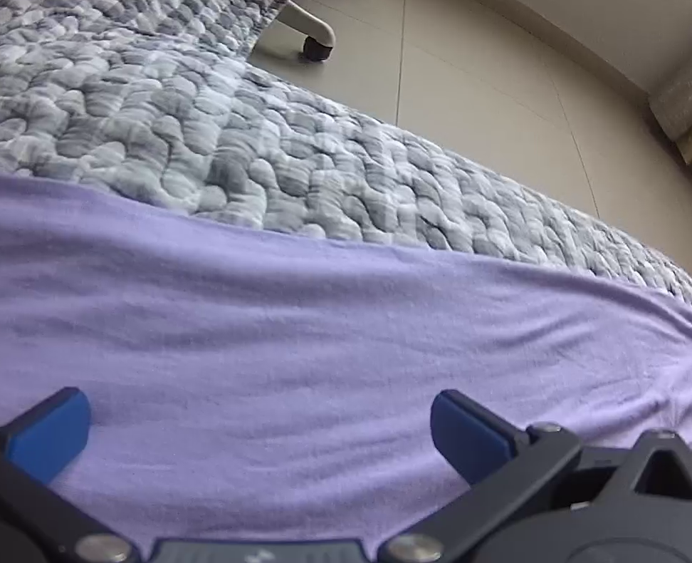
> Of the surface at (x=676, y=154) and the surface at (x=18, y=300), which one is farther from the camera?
surface at (x=676, y=154)
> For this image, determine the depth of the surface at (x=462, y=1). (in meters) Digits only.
1.76
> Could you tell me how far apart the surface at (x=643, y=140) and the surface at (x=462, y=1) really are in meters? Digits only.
0.88
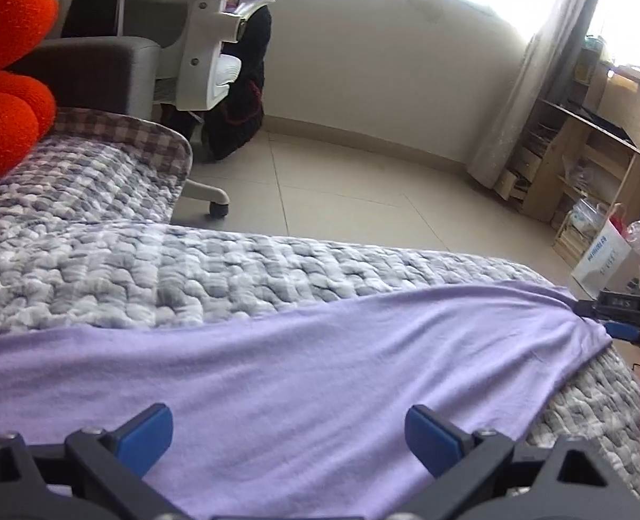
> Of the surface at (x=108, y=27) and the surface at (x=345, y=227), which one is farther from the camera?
surface at (x=345, y=227)
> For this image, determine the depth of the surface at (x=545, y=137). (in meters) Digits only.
1.99
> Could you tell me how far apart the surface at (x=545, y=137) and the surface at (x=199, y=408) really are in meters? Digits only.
2.43
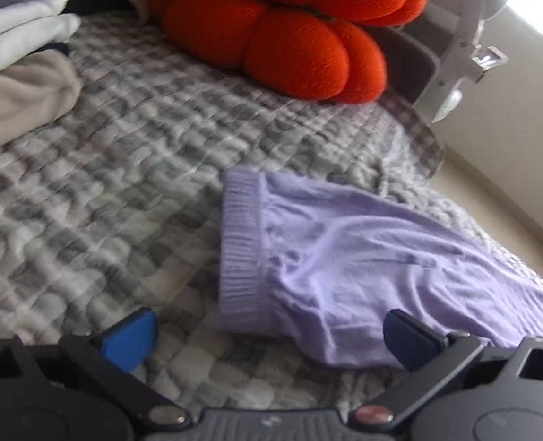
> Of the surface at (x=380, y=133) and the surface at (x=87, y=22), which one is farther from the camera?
surface at (x=380, y=133)
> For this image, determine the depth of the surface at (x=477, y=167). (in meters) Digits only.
1.99
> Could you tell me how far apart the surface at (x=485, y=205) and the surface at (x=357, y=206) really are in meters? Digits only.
2.08
